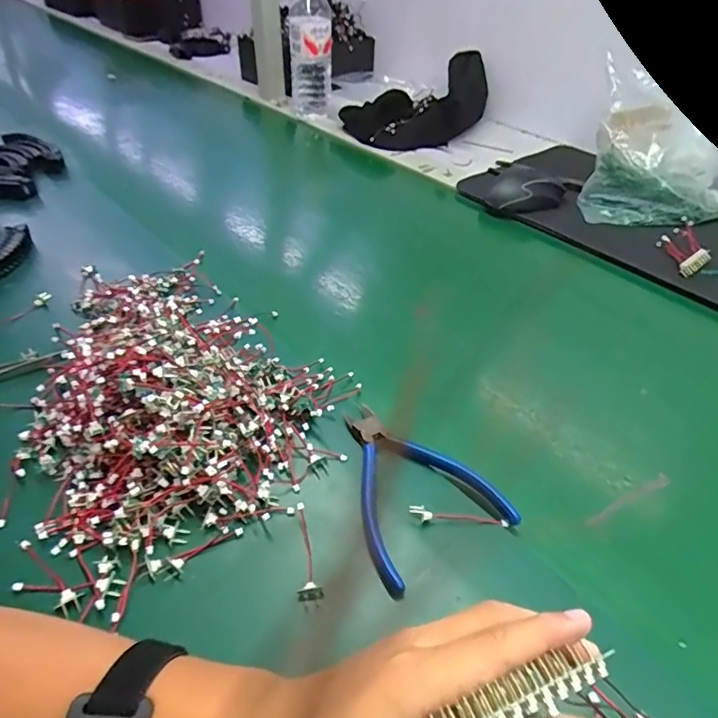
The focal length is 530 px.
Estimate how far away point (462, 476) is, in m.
0.370
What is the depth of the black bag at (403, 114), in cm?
96.0
